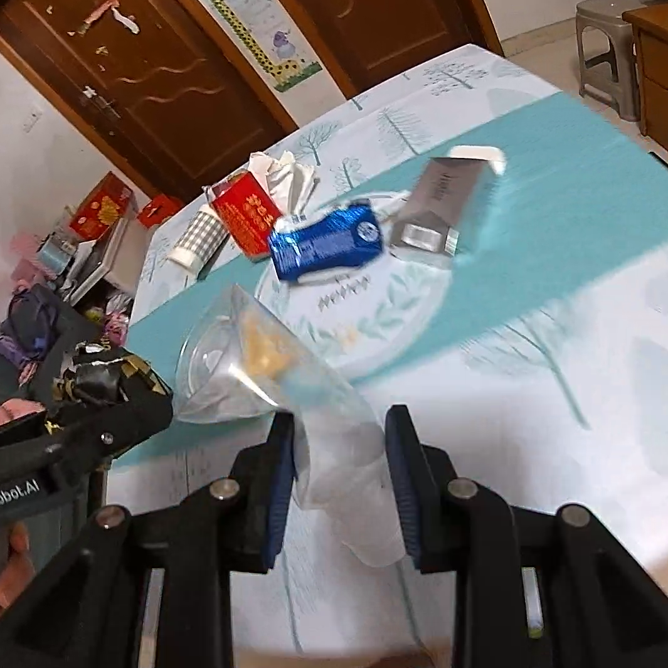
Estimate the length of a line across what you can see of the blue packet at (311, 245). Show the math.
Real size ≈ 10.0 cm
Edge pixels: (271, 254), (380, 232)
Apparent size = sqrt((380 - 271)^2 + (254 - 232)^2) = 111 px
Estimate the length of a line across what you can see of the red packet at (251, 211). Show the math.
Real size ≈ 5.6 cm
Edge pixels: (227, 229), (270, 199)
Apparent size = sqrt((270 - 227)^2 + (229 - 199)^2) = 52 px
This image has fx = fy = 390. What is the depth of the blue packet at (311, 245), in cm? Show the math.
Depth = focal length * real size / apparent size = 390 * 10.0 / 111 = 35.1 cm
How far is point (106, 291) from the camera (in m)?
1.860
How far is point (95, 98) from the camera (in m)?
1.564
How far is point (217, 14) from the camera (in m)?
1.291
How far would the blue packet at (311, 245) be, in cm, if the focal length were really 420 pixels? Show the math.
Depth = focal length * real size / apparent size = 420 * 10.0 / 111 = 37.8 cm
